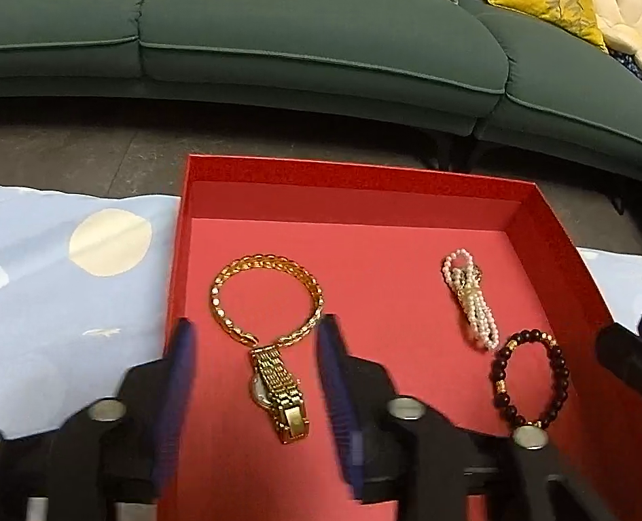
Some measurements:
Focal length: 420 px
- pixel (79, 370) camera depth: 174mm.
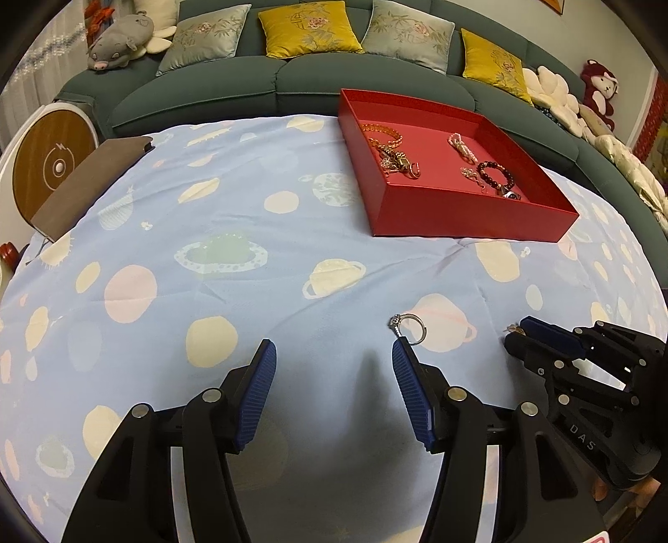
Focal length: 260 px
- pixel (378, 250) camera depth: 187mm.
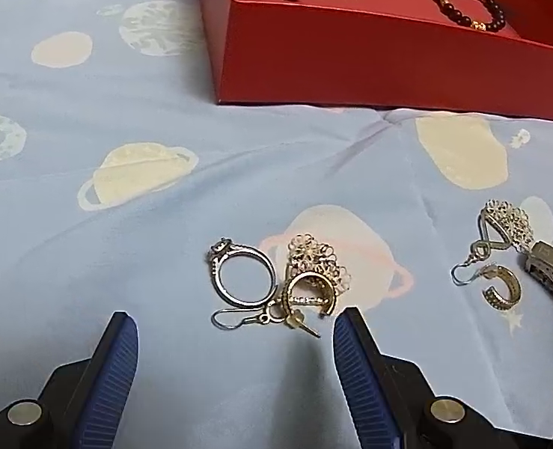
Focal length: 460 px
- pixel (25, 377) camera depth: 112mm.
